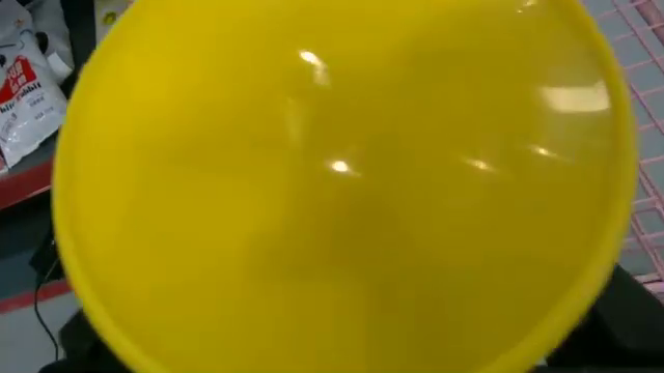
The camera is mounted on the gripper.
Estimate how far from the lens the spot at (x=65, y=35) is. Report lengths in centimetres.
approx. 54.3 centimeters
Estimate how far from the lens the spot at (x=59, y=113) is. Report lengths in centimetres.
approx. 49.3 centimeters
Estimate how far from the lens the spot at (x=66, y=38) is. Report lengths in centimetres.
approx. 54.1 centimeters
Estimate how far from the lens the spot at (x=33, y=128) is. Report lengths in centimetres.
approx. 49.8 centimeters
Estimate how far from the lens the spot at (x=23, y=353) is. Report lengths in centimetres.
approx. 103.5 centimeters
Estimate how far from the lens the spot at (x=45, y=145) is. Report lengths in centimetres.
approx. 50.7 centimeters
